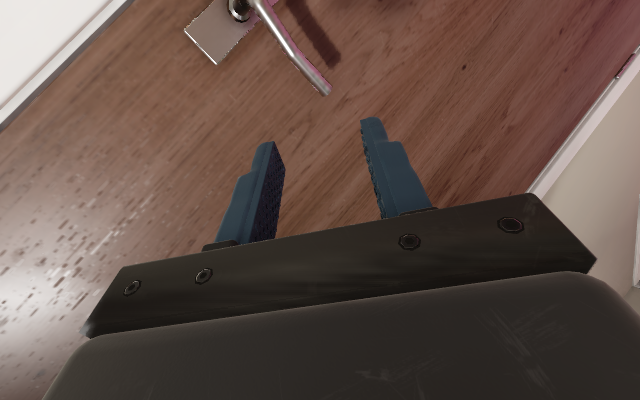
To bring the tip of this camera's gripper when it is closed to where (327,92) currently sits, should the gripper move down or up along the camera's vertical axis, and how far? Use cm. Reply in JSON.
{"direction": "up", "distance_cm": 9.1}

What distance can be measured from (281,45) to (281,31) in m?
0.012

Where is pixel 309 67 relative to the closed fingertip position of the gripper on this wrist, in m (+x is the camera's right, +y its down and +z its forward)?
(-0.011, -0.108, 0.131)

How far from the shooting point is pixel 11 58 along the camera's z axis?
21.6 cm

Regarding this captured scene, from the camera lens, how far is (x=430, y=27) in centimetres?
41.2

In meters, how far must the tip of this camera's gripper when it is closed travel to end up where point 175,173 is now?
0.231

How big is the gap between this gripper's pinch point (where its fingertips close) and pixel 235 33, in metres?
0.226

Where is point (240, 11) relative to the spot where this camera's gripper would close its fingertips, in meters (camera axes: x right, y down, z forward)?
(-0.081, -0.160, 0.122)

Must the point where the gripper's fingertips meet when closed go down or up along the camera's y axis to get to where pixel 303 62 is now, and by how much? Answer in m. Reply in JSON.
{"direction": "up", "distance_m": 0.111}

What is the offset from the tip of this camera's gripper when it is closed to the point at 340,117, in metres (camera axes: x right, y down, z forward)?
(0.029, -0.089, 0.237)

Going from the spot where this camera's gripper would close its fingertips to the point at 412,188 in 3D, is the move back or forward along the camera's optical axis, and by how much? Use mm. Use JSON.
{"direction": "back", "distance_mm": 60}

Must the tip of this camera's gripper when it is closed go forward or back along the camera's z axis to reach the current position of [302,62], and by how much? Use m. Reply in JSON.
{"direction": "forward", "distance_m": 0.126}

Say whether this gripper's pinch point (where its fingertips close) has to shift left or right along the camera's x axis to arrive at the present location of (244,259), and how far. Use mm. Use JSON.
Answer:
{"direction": "left", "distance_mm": 19}

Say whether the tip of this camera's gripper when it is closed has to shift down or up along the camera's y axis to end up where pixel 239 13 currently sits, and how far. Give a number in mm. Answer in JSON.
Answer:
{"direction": "up", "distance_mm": 162}

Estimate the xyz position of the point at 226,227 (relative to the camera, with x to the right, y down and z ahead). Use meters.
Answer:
(-0.035, 0.010, 0.099)

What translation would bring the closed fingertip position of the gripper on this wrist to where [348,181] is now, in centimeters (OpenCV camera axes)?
(4.5, 0.1, 27.9)

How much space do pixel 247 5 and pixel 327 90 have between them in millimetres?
109

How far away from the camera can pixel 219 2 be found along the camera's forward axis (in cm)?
27.6

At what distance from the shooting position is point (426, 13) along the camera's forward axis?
0.401m
